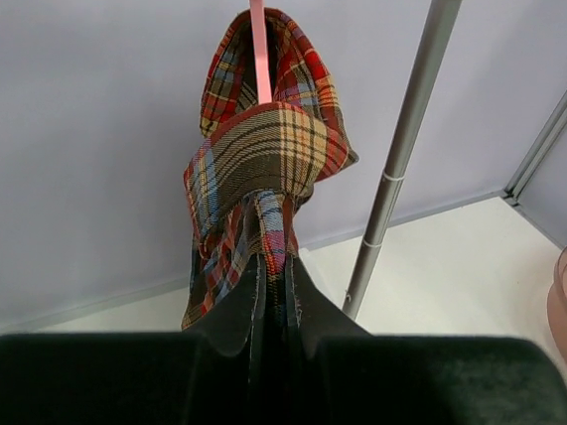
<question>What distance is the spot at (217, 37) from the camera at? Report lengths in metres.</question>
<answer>0.441 m</answer>
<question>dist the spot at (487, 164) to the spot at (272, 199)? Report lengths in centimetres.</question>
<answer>85.1 cm</answer>
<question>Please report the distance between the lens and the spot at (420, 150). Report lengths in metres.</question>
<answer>0.729 m</answer>
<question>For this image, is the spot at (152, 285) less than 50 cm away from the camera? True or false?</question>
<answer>false</answer>
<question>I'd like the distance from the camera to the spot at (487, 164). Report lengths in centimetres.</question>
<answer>85.8 cm</answer>
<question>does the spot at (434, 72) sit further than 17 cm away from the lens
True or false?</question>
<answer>true</answer>
